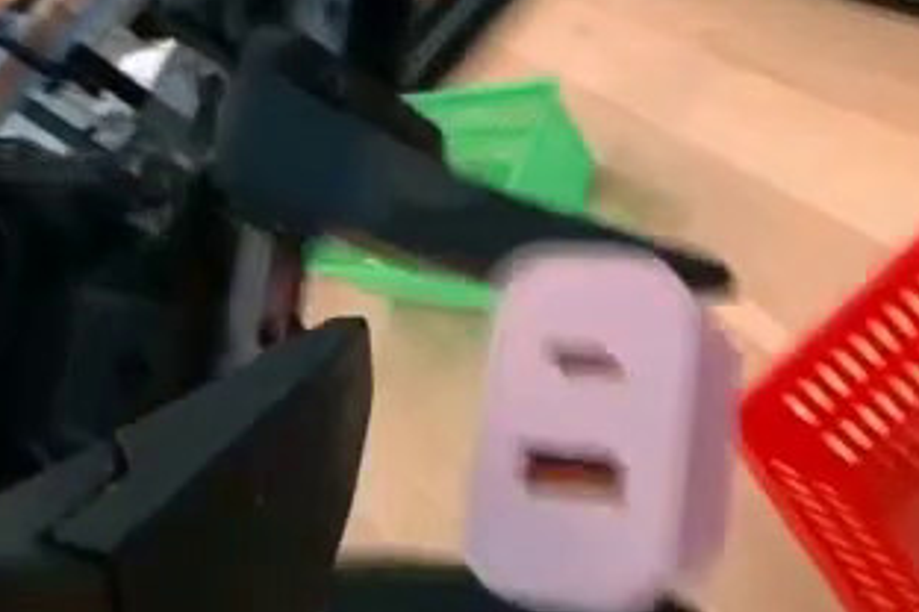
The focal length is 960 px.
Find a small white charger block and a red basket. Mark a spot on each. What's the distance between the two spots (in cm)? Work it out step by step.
Small white charger block: pixel (614, 372), depth ~ 12.0 cm
Red basket: pixel (855, 463), depth ~ 31.2 cm
Difference in the image plane ~ 10.8 cm
Depth difference = 31.2 - 12.0 = 19.2 cm
Total distance = sqrt(difference in the image plane**2 + depth difference**2) = sqrt(10.8**2 + 19.2**2) = 22.0 cm
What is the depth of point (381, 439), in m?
0.479
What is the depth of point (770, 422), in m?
0.297
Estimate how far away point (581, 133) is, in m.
0.520
